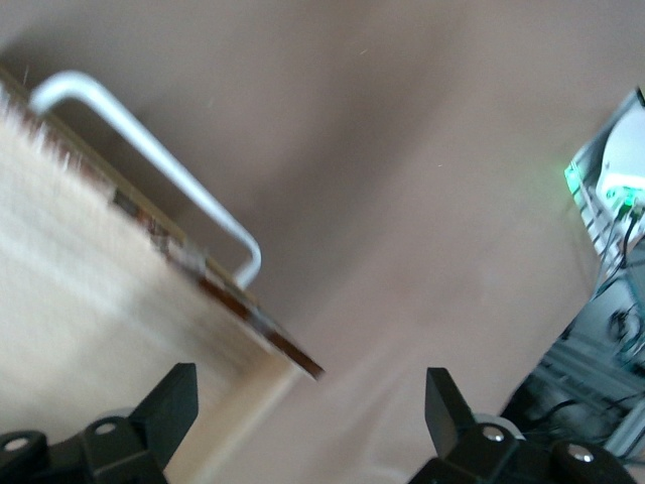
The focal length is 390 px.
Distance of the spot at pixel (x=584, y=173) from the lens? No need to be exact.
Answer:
25 in.
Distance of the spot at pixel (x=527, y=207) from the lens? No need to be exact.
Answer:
23 in.
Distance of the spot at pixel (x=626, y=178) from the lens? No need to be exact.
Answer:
23 in.
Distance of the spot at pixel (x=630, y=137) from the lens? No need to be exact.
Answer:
24 in.
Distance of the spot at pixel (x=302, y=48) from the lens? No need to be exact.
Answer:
16 in.
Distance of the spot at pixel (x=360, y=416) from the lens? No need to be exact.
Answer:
22 in.
